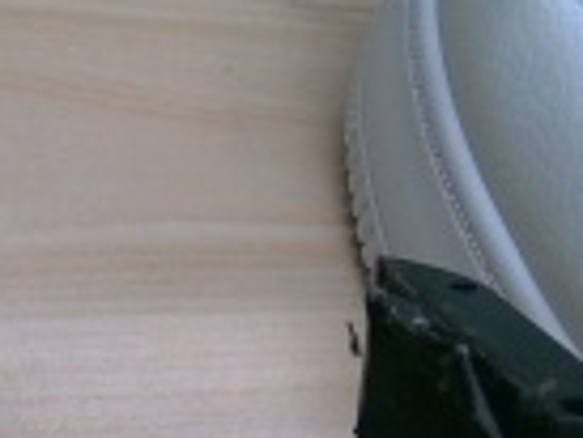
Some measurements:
Depth to pixel (495,253), please. Answer in inches. Number only.

5.7

What's the range from the camera to pixel (431,57)? Answer in inches. Number only.

6.6

quick q: pixel (397,431) under 8.3 inches from the cam? (yes/no)

yes

Tell me the distance from the camera to pixel (82,338). Answer in inches. Number only.

5.6

Is pixel (568,116) nearer than 10 inches to the camera or not? (yes/no)

yes

How far are pixel (82,338) and pixel (397,431) from each other? Answer in inches. Number only.

2.5

For this image, determine the depth of pixel (274,223). Answer in inches. Number only.

6.9

Quick one: depth of pixel (197,355)? Answer in inches. Number only.

5.8

